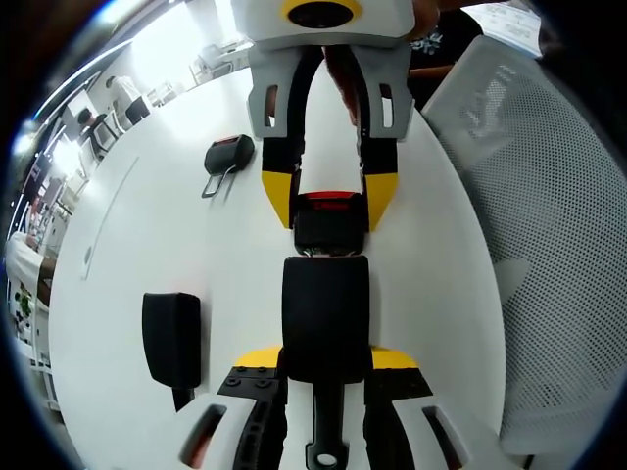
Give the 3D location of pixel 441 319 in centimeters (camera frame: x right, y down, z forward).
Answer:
(9.0, 5.3, 13.2)

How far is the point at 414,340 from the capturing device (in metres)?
0.128

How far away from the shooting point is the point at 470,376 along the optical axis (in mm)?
109

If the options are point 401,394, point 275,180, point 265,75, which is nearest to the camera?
point 401,394

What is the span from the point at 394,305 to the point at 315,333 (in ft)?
0.215

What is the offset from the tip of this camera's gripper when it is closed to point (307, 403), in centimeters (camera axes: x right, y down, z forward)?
(-1.4, 5.0, 0.0)

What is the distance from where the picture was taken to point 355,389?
0.118 metres

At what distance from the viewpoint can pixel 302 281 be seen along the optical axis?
0.115m

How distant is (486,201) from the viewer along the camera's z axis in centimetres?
16.9

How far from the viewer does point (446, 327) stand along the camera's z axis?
0.129 metres

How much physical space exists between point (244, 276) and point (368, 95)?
0.516 ft

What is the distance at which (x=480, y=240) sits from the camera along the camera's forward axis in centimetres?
15.4

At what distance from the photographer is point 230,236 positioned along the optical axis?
0.175 m

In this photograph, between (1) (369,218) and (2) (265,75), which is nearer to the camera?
(2) (265,75)

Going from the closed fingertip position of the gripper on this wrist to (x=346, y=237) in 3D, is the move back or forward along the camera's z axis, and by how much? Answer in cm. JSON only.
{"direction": "forward", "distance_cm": 2.8}

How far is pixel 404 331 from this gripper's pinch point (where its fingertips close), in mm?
57

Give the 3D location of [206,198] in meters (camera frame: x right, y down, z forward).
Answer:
(-0.127, -0.056, 0.197)

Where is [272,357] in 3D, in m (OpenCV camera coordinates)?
(-0.025, 0.054, 0.092)

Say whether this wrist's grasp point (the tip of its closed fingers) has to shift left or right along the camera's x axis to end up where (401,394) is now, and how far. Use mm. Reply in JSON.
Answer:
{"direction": "right", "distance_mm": 27}

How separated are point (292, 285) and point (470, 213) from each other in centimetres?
18.1

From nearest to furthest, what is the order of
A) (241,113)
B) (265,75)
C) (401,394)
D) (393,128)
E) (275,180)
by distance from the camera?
(401,394) < (265,75) < (393,128) < (275,180) < (241,113)

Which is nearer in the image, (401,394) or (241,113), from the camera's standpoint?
(401,394)

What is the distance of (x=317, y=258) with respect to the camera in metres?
0.118

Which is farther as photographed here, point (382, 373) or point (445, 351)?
point (445, 351)

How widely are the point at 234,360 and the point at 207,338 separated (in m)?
0.031

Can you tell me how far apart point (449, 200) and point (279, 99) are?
6.84 inches

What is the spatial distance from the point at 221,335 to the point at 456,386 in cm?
18.8
